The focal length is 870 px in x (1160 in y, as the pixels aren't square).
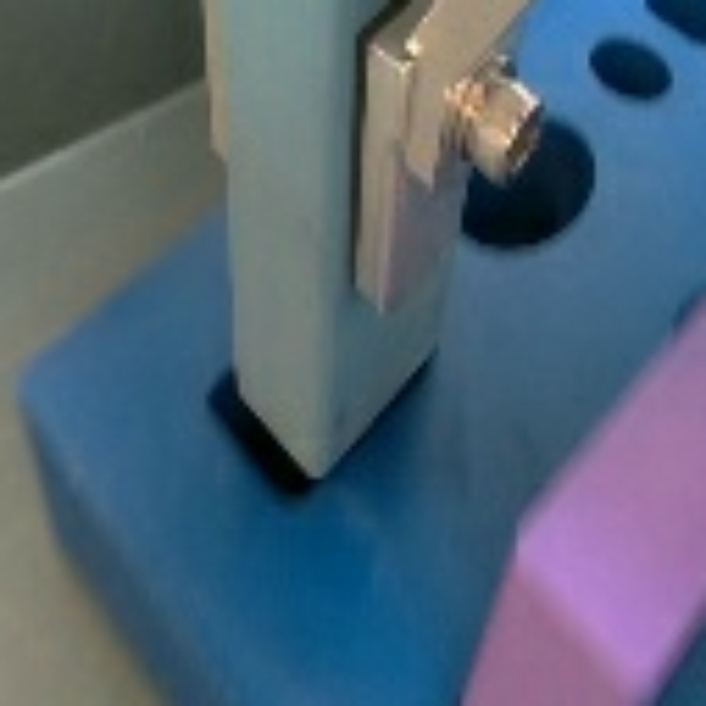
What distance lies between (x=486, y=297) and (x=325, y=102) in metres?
0.096

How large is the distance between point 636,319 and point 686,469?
87 millimetres

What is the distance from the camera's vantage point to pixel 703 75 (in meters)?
0.253

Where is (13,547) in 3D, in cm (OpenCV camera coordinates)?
(-8.8, 3.8, 21.9)

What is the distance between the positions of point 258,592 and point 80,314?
120 mm

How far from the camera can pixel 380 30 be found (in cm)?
11.5

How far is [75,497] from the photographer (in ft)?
0.591

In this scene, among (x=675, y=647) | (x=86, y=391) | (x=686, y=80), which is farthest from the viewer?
(x=686, y=80)

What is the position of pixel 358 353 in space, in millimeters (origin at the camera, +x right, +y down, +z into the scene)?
(1, 0, 161)

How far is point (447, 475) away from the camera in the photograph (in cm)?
18.2

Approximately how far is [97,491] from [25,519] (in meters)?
0.062

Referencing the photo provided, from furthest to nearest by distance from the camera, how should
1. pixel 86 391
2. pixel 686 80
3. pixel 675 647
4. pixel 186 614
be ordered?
1. pixel 686 80
2. pixel 86 391
3. pixel 186 614
4. pixel 675 647

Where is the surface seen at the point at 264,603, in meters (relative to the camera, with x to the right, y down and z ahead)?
(-0.017, 0.036, 0.165)

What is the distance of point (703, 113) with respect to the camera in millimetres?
245

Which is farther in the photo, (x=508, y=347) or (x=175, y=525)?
(x=508, y=347)

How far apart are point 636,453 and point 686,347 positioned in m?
0.019

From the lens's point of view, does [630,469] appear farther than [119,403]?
No

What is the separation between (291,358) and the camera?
0.158m

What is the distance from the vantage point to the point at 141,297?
0.650ft

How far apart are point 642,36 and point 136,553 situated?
0.185 meters

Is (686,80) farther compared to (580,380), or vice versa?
(686,80)

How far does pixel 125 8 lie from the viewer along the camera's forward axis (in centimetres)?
28.3

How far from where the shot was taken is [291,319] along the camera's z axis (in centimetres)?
15.2
